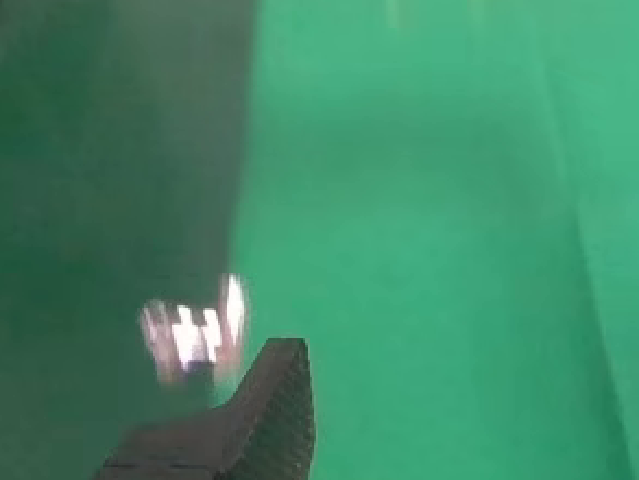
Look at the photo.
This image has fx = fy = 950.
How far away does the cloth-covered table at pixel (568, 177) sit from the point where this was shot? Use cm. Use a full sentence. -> The cloth-covered table at pixel (568, 177) sits 79.4 cm from the camera.
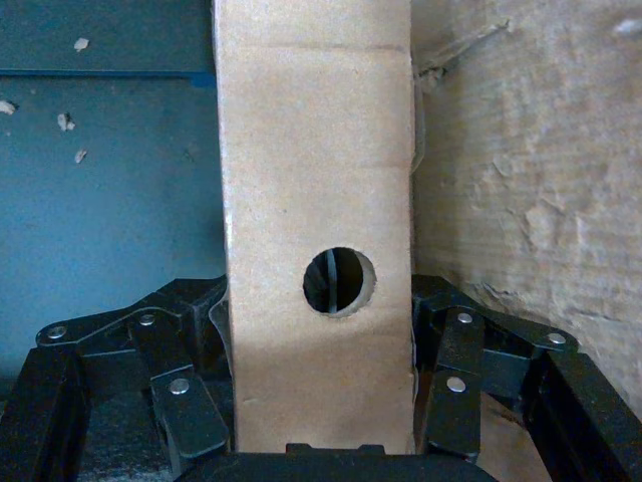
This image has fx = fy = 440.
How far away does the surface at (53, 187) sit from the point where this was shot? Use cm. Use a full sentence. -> The surface at (53, 187) sits 26.2 cm from the camera.
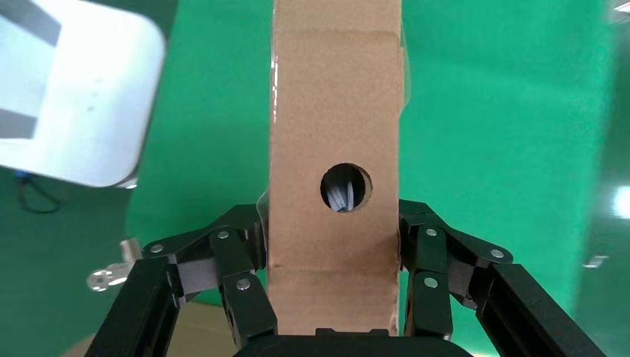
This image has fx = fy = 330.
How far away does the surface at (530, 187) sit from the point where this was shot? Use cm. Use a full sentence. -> The surface at (530, 187) sits 41.7 cm from the camera.
